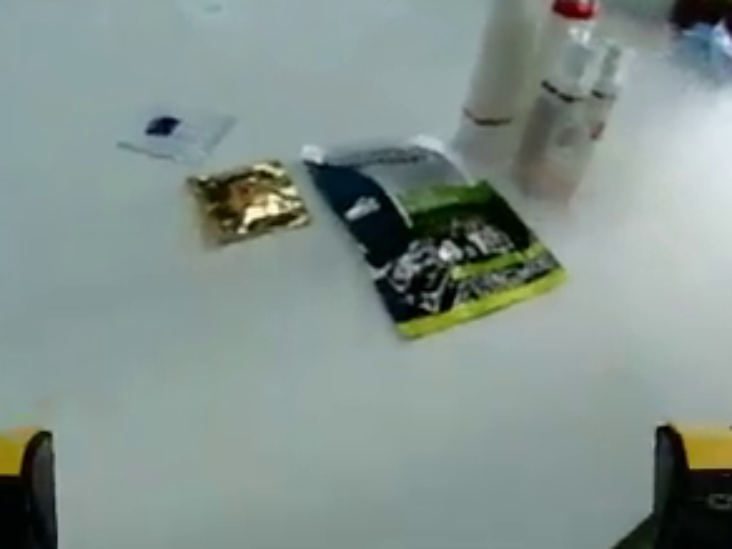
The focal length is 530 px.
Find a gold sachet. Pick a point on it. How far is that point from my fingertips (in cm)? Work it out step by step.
Where the fingertips would meet: pixel (331, 413), depth ≈ 12.4 cm
Gold sachet: pixel (251, 199), depth ≈ 32.6 cm
Forward = object depth − fingertip depth = 32.6 − 12.4 = 20.2 cm
Right of the fingertips ≈ -5.3 cm
Down from the fingertips ≈ -5.6 cm
Distance = √(forward² + right² + down²) = √(20.2² + (-5.3)² + (-5.6)²) = 21.6 cm
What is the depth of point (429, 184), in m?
0.351
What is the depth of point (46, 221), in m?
0.287
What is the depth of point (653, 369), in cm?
25.7
